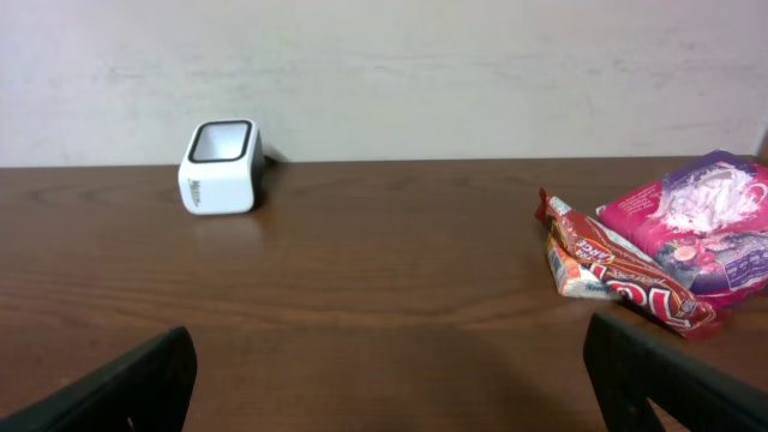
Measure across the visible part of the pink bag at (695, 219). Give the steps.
True size ≈ 12.6 cm
Edges: (673, 173), (736, 300)
Size in the image = √((736 − 673)² + (300 − 173)²) = 142 px
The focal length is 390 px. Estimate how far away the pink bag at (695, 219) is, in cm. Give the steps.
Depth = focal length × true size ÷ size in the image = 390 × 12.6 ÷ 142 = 34.6 cm
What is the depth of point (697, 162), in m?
0.370
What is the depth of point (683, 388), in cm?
6.5
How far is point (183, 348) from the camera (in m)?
0.087
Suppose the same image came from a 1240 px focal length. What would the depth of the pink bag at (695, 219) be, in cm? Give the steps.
Depth = focal length × true size ÷ size in the image = 1240 × 12.6 ÷ 142 = 110.0 cm
